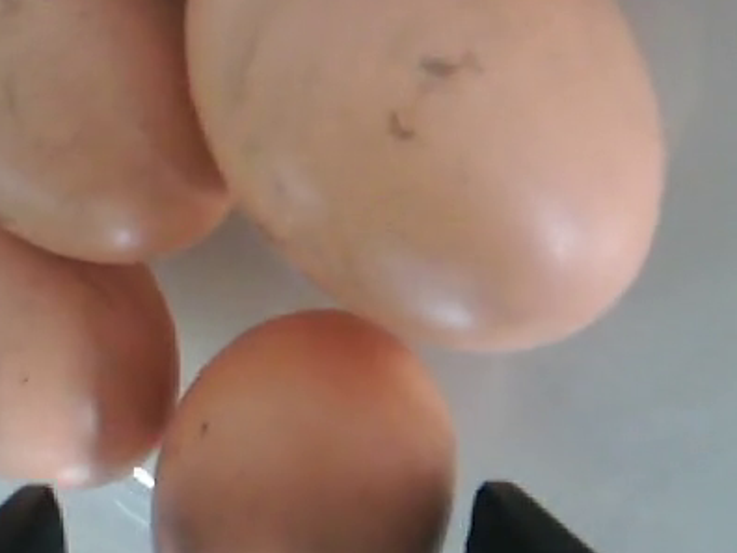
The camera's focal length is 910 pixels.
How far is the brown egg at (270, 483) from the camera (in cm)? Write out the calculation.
Real size ≈ 3.9 cm
Endpoints: (162, 453), (443, 533)
Size in pixels = √((443 - 162)² + (533 - 453)²) = 292 px
Depth = focal length × real size / size in pixels = 910 × 3.9 / 292 = 12.2 cm
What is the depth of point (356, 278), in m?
0.094
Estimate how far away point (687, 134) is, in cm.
11.6
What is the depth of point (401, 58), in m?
0.082
